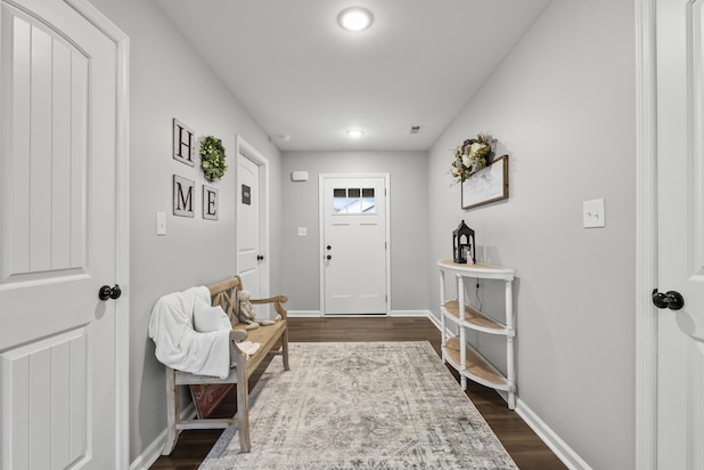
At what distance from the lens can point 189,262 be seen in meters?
2.10

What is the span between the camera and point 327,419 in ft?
6.61

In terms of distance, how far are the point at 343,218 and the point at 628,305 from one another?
3662 millimetres

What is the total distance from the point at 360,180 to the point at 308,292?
5.90ft

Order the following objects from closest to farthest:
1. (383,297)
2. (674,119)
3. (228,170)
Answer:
(674,119) < (228,170) < (383,297)

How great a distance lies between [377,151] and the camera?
4670 millimetres

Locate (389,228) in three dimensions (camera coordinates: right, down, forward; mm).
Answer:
(542, -91, 4662)

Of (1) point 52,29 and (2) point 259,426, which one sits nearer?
(1) point 52,29

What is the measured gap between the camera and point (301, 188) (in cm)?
467

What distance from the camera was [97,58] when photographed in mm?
1349

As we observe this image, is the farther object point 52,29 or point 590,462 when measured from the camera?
point 590,462

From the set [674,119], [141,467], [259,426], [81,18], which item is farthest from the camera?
[259,426]

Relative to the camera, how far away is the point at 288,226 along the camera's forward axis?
15.4 feet

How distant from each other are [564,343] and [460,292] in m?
0.76

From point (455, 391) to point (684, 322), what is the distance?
160 centimetres

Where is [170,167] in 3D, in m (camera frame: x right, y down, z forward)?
(-1.06, -0.40, 1.89)

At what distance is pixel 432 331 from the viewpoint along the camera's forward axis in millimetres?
3903

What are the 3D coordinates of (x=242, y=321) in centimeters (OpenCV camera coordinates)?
(-89, 70, 262)

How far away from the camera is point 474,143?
2571mm

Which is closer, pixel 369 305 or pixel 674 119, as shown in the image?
pixel 674 119

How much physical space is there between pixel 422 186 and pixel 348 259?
1.52 metres

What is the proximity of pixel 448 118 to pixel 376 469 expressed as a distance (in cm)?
318

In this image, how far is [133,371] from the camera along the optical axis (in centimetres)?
158
